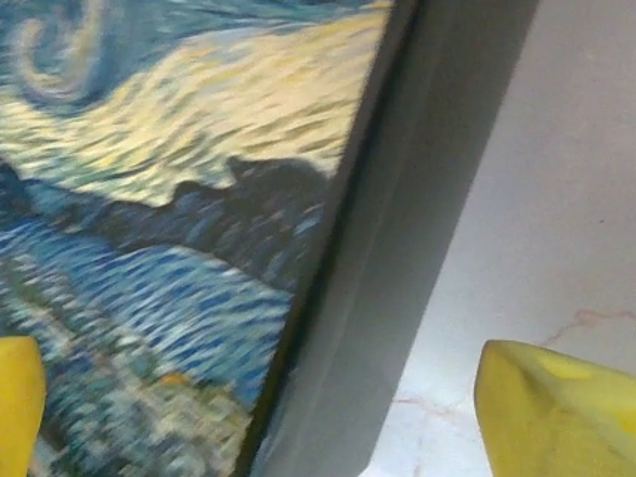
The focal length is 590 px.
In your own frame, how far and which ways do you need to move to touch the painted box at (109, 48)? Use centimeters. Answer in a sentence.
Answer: I'd say 3.2cm left, 3.8cm up and 4.9cm forward.
